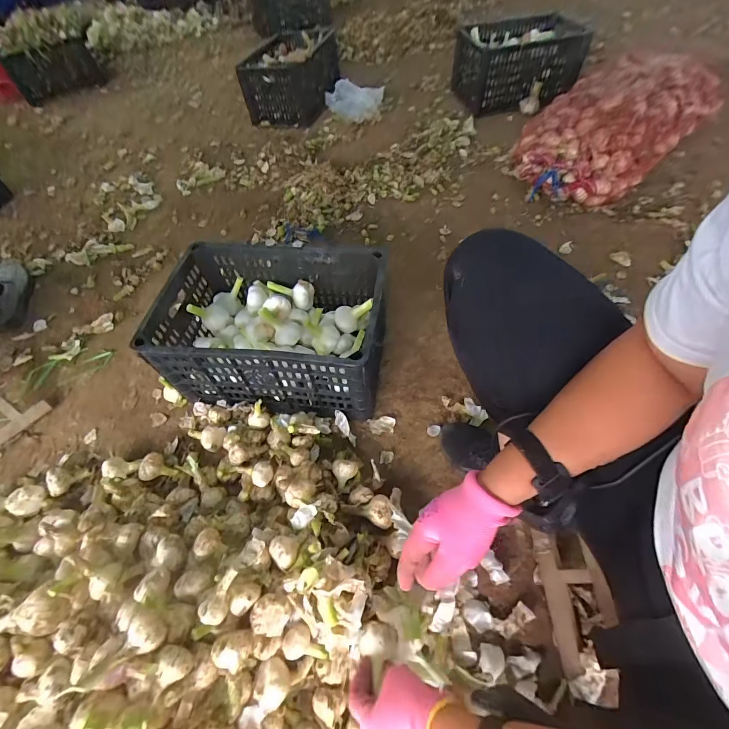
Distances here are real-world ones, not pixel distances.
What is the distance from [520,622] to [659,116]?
1.324 meters

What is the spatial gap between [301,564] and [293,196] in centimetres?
118.9

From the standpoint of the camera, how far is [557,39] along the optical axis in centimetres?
134.1

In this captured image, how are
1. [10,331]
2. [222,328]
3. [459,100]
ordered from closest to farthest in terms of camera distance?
1. [222,328]
2. [10,331]
3. [459,100]

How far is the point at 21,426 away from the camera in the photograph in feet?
2.741

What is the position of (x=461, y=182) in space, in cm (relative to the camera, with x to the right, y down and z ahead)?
(34.1, -64.4, 126.1)

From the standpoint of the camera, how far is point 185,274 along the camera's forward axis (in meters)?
0.786

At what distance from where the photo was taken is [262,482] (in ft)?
2.189

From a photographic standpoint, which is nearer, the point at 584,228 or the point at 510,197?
the point at 584,228

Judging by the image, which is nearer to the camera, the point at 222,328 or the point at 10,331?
the point at 222,328

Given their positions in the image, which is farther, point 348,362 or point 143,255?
point 143,255

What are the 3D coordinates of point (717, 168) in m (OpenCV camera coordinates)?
(1.116, -0.622, 1.130)

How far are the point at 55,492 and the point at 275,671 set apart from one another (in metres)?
0.570

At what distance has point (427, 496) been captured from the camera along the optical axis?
2.267 feet

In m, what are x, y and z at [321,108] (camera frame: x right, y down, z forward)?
(-0.221, -1.320, 1.839)

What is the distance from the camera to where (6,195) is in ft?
4.624

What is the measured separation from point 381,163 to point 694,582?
4.843 feet

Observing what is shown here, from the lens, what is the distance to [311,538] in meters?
0.592

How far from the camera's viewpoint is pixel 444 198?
4.109 feet

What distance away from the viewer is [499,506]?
35.1 centimetres

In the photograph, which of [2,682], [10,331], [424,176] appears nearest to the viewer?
[2,682]

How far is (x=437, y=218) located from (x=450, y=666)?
116.4cm

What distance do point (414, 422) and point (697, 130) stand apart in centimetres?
137.4
